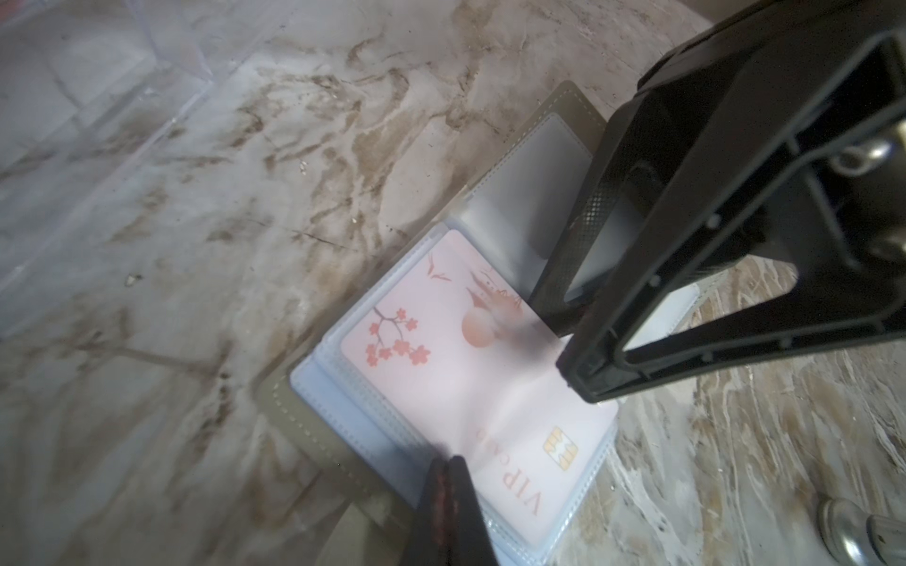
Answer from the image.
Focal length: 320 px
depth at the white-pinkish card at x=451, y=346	10 cm
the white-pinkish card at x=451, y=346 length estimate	8 cm
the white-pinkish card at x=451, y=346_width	5 cm
